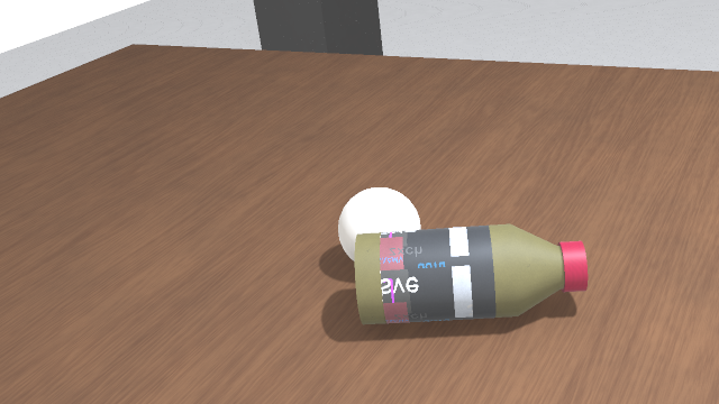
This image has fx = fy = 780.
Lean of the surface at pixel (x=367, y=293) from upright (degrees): 14
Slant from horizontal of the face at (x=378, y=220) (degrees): 51
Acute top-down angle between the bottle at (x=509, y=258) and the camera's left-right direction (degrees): 4
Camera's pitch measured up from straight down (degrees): 64
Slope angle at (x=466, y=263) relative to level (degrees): 47
